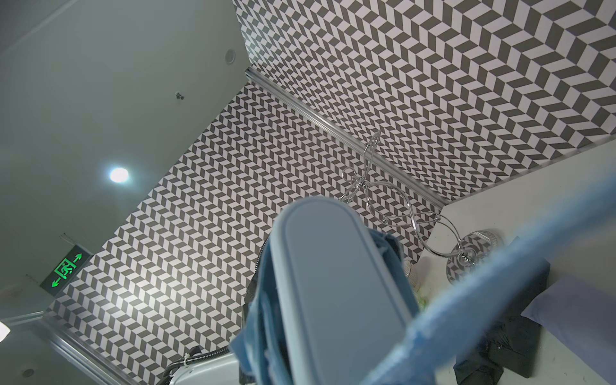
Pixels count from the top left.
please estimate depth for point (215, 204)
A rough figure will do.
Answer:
74 cm
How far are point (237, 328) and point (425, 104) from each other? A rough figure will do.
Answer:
81 cm
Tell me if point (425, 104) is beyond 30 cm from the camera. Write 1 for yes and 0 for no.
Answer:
1
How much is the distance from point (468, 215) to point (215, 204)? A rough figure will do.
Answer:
79 cm
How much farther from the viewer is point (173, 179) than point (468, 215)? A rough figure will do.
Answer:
15 cm
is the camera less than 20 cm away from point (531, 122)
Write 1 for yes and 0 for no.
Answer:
0
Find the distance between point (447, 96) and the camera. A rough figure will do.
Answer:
50 cm
